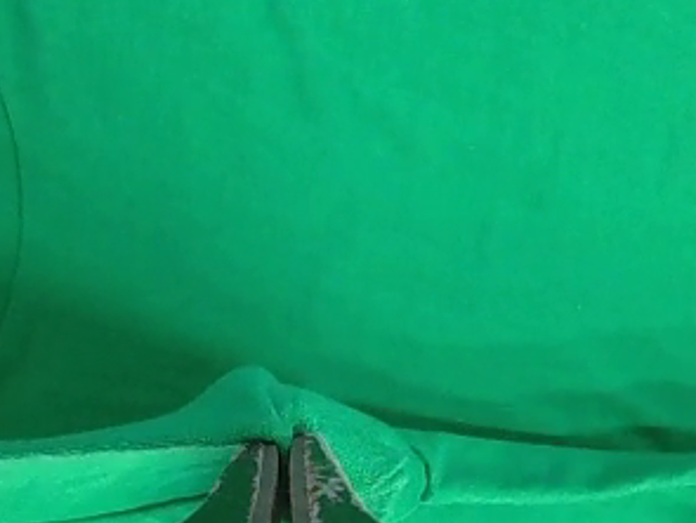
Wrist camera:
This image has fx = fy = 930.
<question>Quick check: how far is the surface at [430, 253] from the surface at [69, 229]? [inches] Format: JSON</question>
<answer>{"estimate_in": 5.5}</answer>
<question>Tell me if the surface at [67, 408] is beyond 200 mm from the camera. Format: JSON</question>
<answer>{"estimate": true}</answer>
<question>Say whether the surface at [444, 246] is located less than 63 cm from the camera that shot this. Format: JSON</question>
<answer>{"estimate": true}</answer>
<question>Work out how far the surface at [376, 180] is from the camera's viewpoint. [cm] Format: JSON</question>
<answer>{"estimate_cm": 34.5}</answer>
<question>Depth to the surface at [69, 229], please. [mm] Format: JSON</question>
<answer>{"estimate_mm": 288}</answer>
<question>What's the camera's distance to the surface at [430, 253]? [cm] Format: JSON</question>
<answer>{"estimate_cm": 36.0}</answer>
